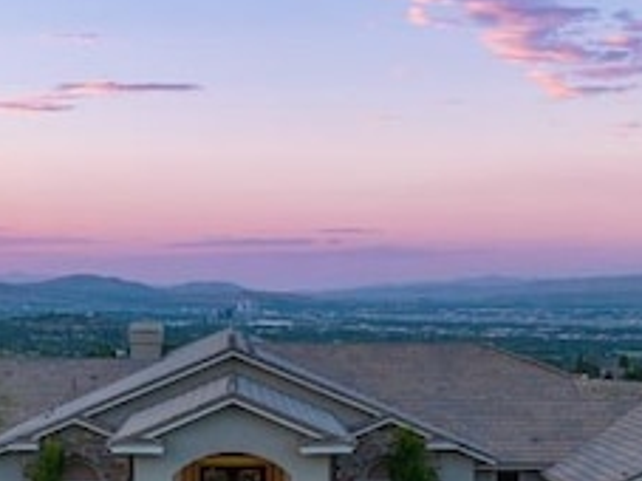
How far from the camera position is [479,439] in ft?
103

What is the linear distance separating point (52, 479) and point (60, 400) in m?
5.62

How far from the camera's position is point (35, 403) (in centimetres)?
3330

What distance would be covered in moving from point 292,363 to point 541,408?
599 cm

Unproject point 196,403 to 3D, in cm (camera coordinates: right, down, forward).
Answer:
(-240, 315, 2681)

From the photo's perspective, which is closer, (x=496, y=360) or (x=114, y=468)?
(x=114, y=468)

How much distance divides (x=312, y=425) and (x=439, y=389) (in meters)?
8.03

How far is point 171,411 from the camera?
2732cm

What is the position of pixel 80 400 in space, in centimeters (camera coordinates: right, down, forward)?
(-558, 371, 3211)

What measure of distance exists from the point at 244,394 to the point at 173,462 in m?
1.87

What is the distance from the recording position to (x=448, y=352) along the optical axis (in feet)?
121

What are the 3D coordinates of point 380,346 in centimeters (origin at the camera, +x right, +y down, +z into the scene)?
(158, 284, 3727)

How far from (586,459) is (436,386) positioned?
535cm

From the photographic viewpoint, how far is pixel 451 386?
34223 mm

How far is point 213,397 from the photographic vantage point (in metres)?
26.5

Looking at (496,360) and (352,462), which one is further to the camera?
(496,360)

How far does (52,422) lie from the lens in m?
29.1

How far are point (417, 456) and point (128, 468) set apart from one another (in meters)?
6.09

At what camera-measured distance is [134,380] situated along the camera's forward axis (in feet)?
102

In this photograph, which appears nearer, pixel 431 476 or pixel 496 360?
pixel 431 476

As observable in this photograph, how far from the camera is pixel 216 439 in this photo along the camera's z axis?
26.4 meters
